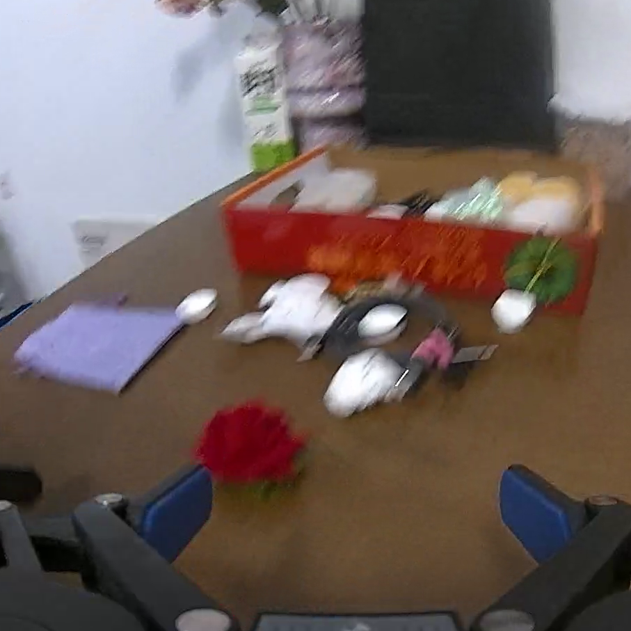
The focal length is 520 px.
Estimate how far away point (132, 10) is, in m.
0.839
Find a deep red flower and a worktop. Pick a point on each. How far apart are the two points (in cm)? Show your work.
Deep red flower: at (249, 449), depth: about 26.3 cm
Worktop: at (565, 439), depth: about 28.3 cm
Offset across the image: about 17.8 cm
Depth offset = 28.3 - 26.3 = 2.0 cm
Straight-line distance = sqrt(offset across the image^2 + depth offset^2) = sqrt(17.8^2 + 2.0^2) = 17.9 cm
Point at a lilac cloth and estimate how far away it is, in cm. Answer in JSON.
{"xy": [100, 345], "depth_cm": 40.1}
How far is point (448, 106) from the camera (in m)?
0.615
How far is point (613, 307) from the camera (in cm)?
39.2
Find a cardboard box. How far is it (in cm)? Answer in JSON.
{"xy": [413, 258], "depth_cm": 40.8}
